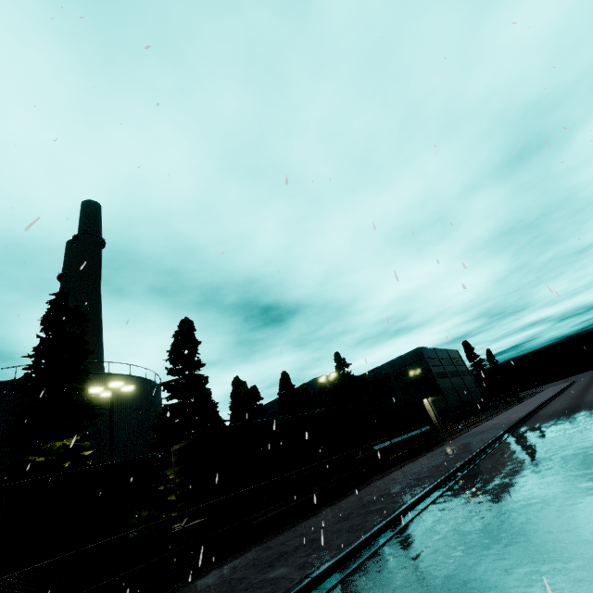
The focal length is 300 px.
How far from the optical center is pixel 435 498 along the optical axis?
1130 cm

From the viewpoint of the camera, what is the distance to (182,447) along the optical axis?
585 inches

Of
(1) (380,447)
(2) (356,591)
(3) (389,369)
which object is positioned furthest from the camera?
(3) (389,369)

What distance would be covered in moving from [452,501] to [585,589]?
6920 mm

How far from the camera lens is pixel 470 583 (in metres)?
5.39

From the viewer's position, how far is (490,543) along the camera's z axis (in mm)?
6613

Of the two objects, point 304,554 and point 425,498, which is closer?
point 304,554

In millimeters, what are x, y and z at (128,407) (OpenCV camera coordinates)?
(-15048, 9908, 26531)

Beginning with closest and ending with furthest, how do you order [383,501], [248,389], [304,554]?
[304,554] < [383,501] < [248,389]

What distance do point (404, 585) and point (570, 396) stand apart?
44923 millimetres

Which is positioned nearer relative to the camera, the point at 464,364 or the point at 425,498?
the point at 425,498

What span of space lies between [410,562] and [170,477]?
19436 mm

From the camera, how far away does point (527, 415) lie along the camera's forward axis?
1139 inches

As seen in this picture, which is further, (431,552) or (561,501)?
(561,501)

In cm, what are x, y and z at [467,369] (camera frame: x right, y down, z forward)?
(4375, 1861, 7588)

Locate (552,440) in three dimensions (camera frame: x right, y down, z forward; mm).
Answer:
(13028, 7327, 15078)

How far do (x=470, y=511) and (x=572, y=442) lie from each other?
8464 mm

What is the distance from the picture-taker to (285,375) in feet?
163

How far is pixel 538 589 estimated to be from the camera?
4648mm

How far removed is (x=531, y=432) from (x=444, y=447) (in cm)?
687

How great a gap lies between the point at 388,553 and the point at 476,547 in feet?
7.62

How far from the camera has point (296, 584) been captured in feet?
23.0

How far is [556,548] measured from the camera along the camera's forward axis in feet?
18.4
